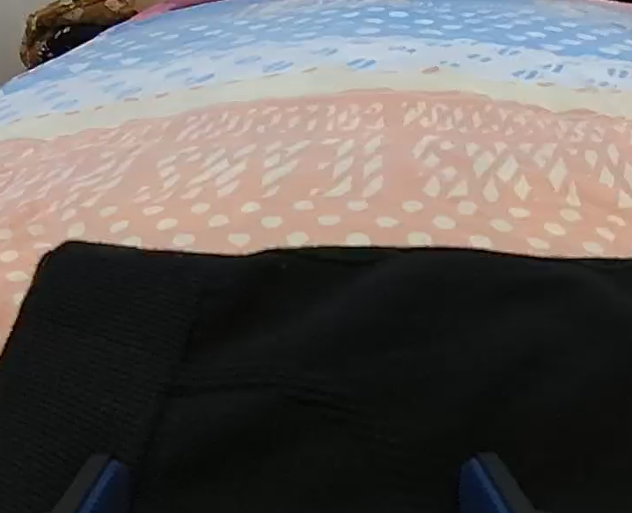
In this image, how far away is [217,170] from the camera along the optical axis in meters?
0.281

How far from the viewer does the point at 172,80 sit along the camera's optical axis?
0.477 metres

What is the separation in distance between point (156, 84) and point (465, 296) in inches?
16.78

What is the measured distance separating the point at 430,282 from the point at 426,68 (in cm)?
33.2

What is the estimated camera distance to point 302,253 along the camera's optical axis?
0.508ft

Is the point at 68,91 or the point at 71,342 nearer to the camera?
the point at 71,342

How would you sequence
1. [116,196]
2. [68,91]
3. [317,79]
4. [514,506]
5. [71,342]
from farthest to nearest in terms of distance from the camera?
[68,91]
[317,79]
[116,196]
[71,342]
[514,506]

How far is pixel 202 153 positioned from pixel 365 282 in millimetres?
194

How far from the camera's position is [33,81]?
24.65 inches

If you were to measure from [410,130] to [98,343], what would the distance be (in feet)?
0.766

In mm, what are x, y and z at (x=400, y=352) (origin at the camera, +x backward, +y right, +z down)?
(-127, 21, 23)

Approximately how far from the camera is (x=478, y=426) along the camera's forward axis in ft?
0.371

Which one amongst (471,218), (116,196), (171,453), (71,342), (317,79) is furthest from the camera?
(317,79)

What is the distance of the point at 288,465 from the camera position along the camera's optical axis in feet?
0.352

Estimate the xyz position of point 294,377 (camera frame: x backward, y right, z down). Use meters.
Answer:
(-0.121, -0.005, 0.028)

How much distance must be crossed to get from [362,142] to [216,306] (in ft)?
0.611

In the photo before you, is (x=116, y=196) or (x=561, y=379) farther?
(x=116, y=196)

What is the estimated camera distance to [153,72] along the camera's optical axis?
532 millimetres

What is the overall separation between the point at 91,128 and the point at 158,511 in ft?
1.160

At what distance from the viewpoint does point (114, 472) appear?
0.317ft

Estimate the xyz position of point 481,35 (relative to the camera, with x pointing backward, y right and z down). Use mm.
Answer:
(-610, 206, -278)

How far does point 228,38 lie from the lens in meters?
0.676
